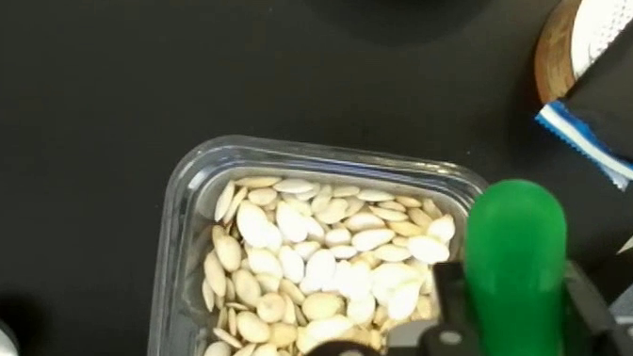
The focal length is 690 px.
The spoon located at <515, 228> appears at a camera distance of 14 cm.
The depth of the container located at <342, 156> is 29 cm.
The distance from the camera to the point at <145, 10> comes out to 35 cm.
The camera is separated from the point at <554, 30> by 31 cm.
For the point at <87, 214> versus the point at <432, 338>, closer to the camera is the point at <432, 338>.
The point at <317, 73> lies at roughly 34 cm from the camera.
